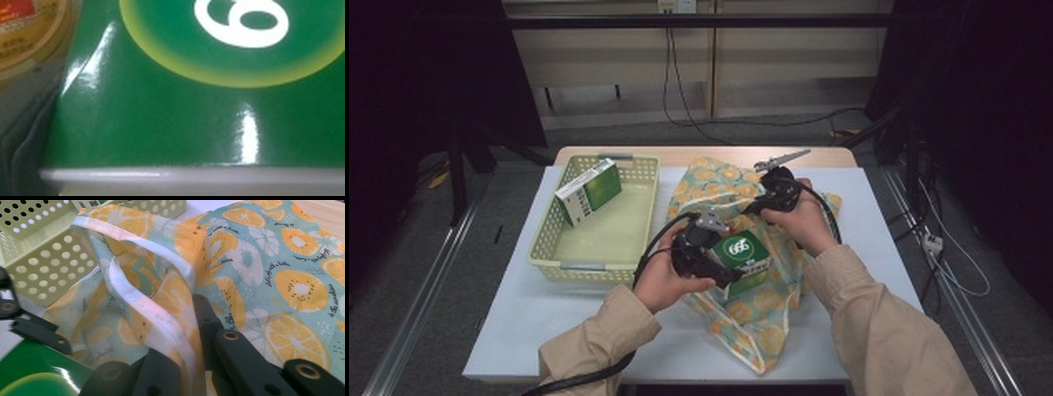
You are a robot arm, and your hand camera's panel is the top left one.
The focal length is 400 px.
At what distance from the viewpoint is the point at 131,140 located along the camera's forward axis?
0.218 feet

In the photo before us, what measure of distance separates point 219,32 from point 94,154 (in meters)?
0.031

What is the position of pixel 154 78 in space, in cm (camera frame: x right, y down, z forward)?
(-0.3, -0.4, 7.1)

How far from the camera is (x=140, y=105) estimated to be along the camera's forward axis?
0.069 metres

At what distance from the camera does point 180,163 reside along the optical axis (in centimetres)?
6.4

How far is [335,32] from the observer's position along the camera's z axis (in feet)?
0.236

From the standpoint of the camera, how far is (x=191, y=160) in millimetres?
64

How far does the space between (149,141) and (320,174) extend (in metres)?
0.027

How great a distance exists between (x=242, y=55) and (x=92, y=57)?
2.8cm

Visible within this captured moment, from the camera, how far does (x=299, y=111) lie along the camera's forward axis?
6.6 cm

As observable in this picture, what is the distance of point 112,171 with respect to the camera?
0.065 m

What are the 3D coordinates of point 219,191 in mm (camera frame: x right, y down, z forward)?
(8, 15, 68)

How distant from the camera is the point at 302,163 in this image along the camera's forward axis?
62mm

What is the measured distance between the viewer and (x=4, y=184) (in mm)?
65

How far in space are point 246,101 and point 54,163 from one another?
3.3cm

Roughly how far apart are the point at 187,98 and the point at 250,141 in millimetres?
13

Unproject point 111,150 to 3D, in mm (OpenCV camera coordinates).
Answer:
(-10, 8, 66)
